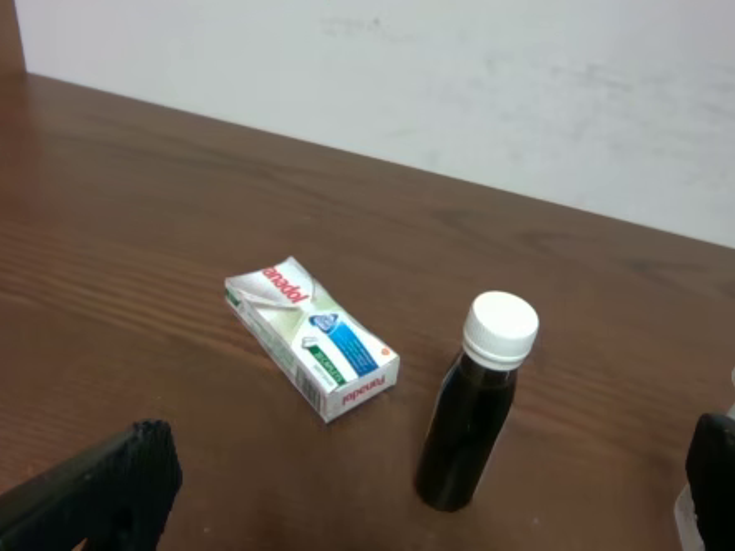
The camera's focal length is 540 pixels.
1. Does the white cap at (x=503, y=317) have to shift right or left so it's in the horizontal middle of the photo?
Left
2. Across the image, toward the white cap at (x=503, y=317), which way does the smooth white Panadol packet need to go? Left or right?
Right
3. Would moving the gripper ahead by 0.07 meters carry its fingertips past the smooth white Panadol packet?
No
